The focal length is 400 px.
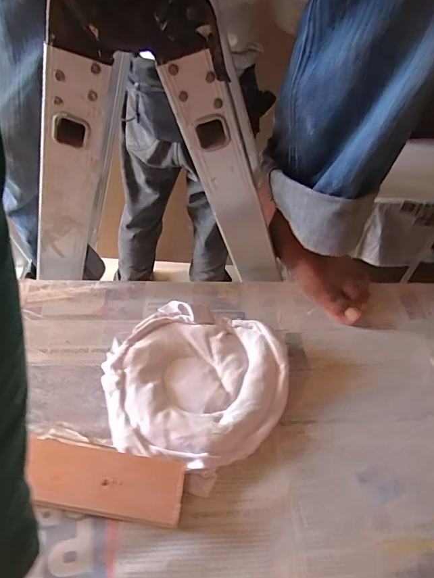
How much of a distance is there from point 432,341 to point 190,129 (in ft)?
1.276

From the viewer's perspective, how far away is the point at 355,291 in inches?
21.04

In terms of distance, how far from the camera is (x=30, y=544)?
0.261 meters

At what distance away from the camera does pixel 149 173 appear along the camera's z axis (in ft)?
3.512

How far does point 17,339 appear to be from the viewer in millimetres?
256

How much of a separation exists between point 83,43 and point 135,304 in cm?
29.1

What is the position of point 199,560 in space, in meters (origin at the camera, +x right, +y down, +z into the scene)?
(-0.015, 0.230, 0.338)

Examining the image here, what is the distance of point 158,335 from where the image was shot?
46.4 centimetres

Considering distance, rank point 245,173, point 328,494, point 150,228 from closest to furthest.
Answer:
1. point 328,494
2. point 245,173
3. point 150,228

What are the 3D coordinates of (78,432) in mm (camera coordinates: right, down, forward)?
(-141, 145, 404)

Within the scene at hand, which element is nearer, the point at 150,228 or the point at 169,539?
the point at 169,539

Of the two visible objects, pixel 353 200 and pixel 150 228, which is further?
pixel 150 228

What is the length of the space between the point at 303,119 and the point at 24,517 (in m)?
0.374

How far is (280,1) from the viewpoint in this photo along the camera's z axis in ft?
2.512

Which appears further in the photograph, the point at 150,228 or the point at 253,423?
the point at 150,228

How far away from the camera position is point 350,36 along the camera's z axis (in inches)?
10.81

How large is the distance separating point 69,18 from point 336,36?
225 mm

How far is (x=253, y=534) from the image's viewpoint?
0.353 m

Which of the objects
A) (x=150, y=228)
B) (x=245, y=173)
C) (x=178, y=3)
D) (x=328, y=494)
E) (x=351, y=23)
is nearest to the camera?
(x=351, y=23)

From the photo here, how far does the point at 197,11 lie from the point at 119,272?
1089mm

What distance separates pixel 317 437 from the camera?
416 mm

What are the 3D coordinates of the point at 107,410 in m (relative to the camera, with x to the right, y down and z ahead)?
(-0.114, 0.127, 0.416)

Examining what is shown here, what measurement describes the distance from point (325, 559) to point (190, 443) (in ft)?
0.495
